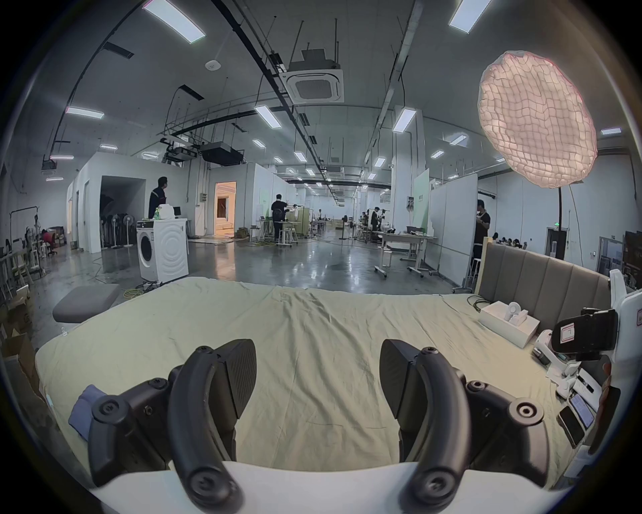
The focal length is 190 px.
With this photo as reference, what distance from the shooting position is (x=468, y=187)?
7.302ft

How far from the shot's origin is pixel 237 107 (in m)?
3.92

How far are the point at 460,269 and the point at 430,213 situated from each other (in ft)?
5.75

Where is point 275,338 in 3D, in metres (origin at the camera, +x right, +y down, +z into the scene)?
(-0.150, 0.265, 0.576)

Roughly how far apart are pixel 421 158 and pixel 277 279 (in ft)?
19.13

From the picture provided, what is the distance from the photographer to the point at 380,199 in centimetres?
684.9

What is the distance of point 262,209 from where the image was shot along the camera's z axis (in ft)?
23.29

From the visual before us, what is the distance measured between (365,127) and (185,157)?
6.95 metres

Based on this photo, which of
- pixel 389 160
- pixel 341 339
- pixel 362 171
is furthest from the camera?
pixel 362 171

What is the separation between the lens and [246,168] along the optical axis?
21.307 ft

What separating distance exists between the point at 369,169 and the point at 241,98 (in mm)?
5384

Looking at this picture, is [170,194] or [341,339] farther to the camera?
[170,194]

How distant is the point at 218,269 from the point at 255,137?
5.99 metres

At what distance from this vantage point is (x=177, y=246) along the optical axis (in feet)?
6.91

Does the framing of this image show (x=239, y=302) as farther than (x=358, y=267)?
No

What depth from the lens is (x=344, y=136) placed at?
6456 mm

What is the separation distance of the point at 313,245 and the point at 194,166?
5.78 metres

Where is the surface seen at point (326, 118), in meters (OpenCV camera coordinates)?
(0.208, -5.117, 5.762)

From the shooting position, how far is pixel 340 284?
267.6 cm

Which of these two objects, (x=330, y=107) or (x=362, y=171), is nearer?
(x=330, y=107)

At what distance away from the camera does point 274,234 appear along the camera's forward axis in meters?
6.09

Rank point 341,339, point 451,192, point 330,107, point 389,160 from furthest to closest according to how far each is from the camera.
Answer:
1. point 389,160
2. point 330,107
3. point 451,192
4. point 341,339

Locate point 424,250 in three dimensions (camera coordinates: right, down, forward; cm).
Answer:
(248.2, -17.5, 413.7)
